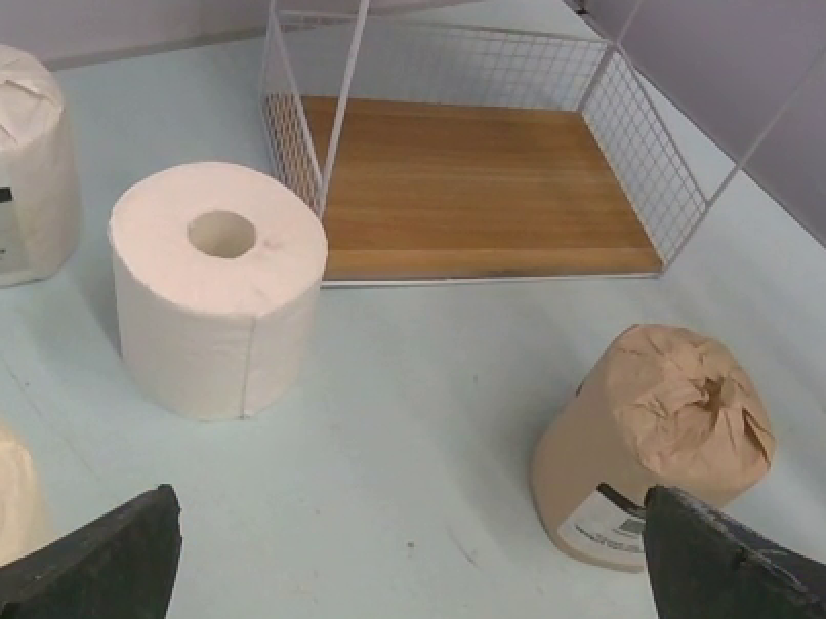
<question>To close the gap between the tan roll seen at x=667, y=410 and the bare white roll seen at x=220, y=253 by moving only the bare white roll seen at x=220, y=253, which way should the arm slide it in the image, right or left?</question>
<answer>right</answer>
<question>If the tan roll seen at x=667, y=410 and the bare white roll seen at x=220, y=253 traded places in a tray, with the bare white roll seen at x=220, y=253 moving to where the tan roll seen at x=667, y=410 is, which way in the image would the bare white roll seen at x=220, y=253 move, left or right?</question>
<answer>right</answer>
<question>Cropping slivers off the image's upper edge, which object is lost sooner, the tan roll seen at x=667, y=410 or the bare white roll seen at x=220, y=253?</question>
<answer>the bare white roll</answer>
